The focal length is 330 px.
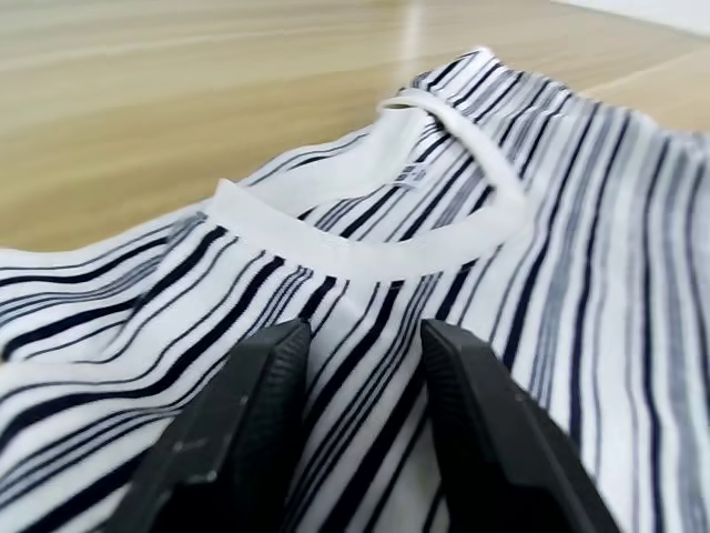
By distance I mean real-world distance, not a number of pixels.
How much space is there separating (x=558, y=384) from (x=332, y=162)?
0.13 meters

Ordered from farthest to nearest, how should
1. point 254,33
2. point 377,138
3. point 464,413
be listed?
1. point 254,33
2. point 377,138
3. point 464,413

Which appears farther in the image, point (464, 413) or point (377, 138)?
point (377, 138)

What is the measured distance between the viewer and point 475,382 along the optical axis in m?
0.06

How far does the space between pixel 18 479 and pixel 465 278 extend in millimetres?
132

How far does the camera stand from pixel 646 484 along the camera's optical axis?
8.5 cm

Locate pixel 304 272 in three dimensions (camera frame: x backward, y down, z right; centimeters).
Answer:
(-11.8, -0.6, -2.0)

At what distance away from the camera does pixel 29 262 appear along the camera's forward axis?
10.5cm

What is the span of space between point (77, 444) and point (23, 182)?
0.414 feet

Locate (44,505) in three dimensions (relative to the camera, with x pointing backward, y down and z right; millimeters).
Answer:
(-68, 45, -65)

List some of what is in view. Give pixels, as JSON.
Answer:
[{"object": "striped cloth", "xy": [554, 221]}]

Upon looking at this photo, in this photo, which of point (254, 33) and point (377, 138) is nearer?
point (377, 138)

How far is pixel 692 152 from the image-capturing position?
0.16 metres

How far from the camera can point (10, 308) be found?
9.4 centimetres

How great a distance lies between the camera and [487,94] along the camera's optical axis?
0.718 ft

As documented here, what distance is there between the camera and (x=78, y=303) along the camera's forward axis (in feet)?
0.33

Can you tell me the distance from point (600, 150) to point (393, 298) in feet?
0.49

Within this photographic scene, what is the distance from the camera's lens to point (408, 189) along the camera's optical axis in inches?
6.06
